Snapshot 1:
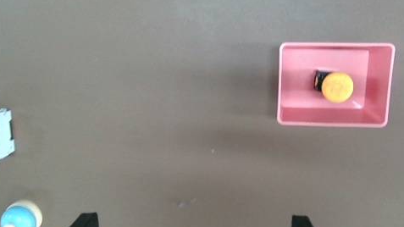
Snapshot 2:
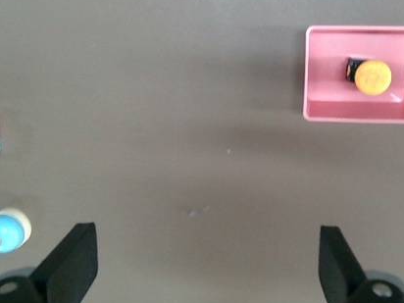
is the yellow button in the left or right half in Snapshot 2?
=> right
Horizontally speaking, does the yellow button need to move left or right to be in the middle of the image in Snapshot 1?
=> left
